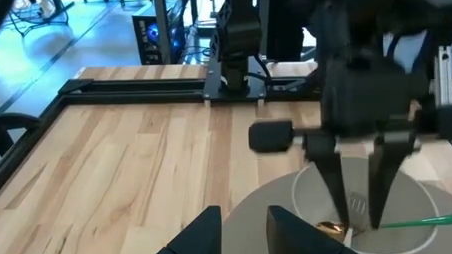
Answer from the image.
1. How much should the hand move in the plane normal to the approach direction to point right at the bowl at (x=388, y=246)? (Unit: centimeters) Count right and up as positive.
[18.5, -15.5]
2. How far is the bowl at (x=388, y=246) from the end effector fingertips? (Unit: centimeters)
32.4
